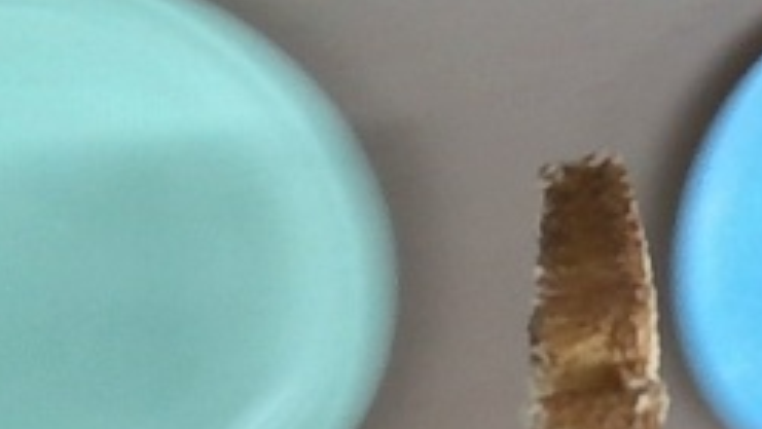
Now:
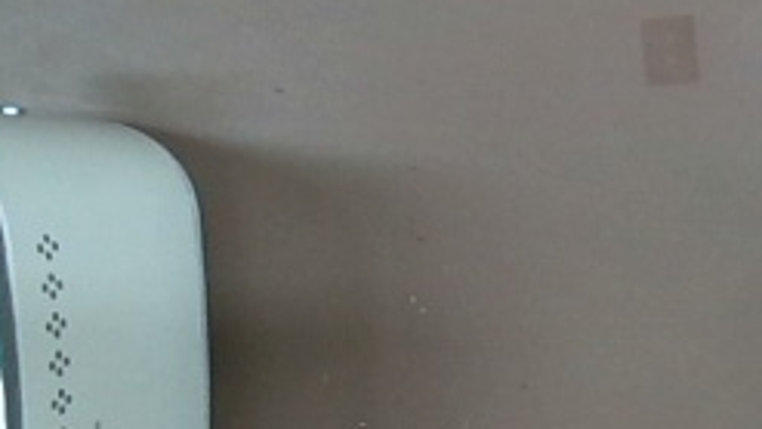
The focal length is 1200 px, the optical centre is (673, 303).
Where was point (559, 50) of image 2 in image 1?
out of view
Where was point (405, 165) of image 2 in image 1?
out of view
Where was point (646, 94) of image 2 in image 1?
out of view
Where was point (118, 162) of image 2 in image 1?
out of view
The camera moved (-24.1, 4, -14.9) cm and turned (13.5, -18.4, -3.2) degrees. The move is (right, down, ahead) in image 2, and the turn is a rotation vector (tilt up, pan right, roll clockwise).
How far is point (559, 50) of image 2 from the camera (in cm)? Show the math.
In image 1: out of view, so can't triangulate
Depth ≈ 53.7 cm
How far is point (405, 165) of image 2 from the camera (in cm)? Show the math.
In image 1: out of view, so can't triangulate
Depth ≈ 54.3 cm
